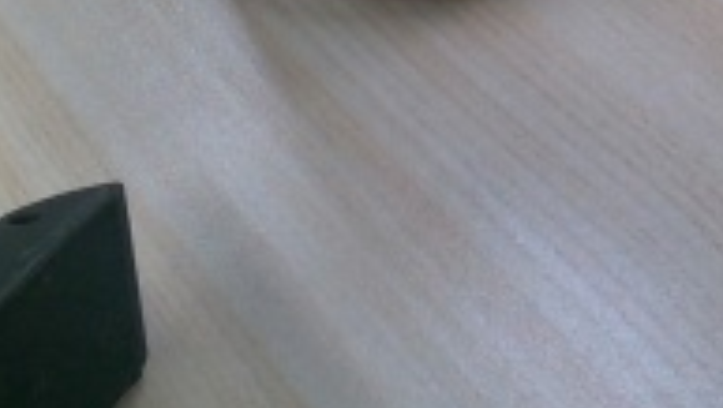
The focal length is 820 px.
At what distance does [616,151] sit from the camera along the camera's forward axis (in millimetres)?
142

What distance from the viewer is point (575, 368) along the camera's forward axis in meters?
0.13

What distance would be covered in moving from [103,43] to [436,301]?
83mm

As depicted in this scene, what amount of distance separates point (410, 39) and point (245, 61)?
0.03 meters

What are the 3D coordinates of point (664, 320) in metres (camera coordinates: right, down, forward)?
(0.050, 0.019, 0.129)

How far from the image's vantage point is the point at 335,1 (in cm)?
16.2

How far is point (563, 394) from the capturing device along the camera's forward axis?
126mm

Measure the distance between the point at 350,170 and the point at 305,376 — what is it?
37 mm

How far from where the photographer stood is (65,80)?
160 mm

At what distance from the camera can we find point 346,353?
0.13 m

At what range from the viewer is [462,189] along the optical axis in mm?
142

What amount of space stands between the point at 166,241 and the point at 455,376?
0.05 metres

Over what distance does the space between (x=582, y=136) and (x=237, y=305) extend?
0.07m

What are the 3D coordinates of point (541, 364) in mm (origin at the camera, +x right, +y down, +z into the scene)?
(29, 26, 129)

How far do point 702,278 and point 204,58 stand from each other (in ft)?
0.33

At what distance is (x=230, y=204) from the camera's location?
14.6 cm

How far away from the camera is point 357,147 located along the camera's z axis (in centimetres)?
14.8

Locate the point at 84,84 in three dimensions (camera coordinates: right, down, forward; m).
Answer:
(-0.051, -0.023, 0.159)
